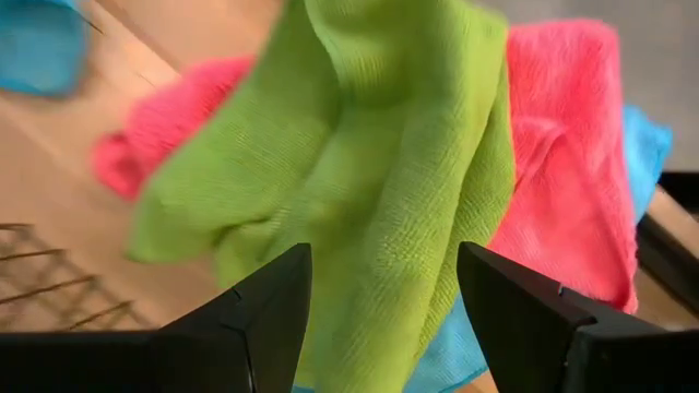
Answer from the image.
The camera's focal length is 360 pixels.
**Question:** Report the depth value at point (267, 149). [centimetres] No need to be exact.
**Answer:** 16 cm

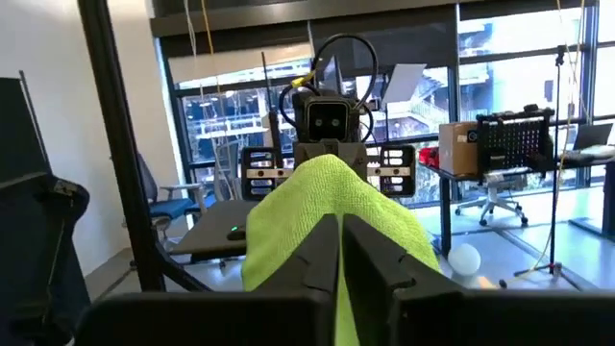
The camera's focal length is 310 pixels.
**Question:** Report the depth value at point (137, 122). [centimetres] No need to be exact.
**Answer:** 334 cm

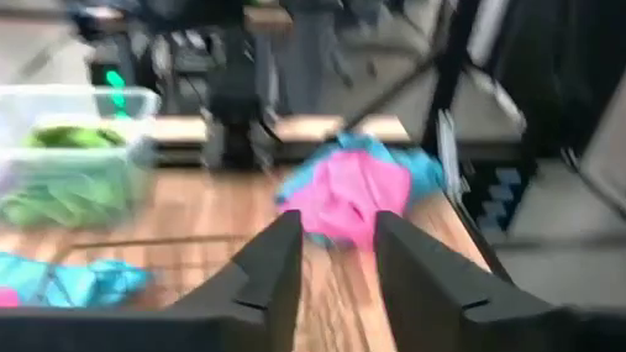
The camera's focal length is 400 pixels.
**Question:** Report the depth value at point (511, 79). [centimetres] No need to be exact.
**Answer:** 302 cm

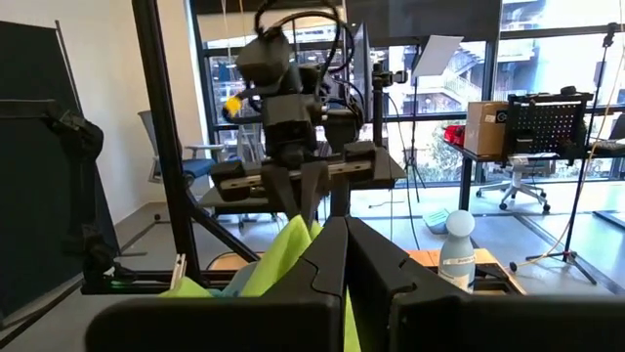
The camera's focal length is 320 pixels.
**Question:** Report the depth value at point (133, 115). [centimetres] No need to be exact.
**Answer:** 331 cm

